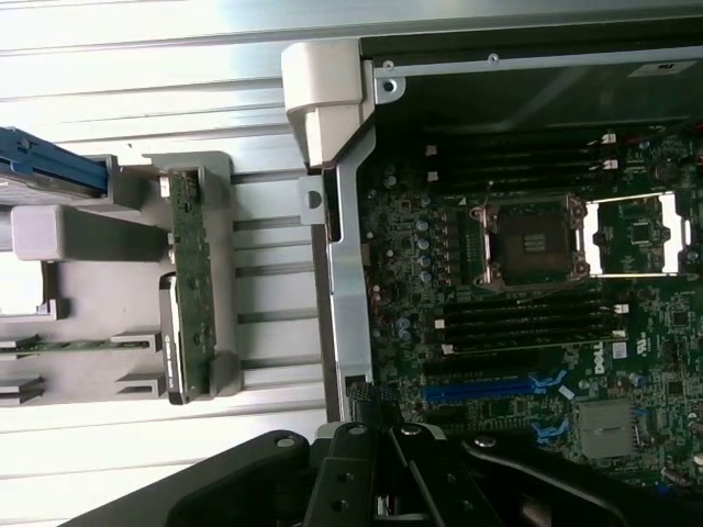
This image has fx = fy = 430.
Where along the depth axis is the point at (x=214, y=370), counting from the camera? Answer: Around 330 mm
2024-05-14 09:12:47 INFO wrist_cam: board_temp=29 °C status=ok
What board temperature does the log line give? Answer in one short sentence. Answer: The log line gives a board temperature of 29 °C.
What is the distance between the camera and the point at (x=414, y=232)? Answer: Around 352 mm
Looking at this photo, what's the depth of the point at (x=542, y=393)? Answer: Around 344 mm
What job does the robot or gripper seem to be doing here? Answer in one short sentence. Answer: It seems to be assembling or taking apart a computer.
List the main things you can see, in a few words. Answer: Open computer case, circuit boards, grey parts tray, black gripper, ridged metal surface
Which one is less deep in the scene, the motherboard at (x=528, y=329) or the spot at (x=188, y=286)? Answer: The spot at (x=188, y=286)
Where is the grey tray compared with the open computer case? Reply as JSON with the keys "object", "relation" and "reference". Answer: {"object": "grey tray", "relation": "left of", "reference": "open computer case"}
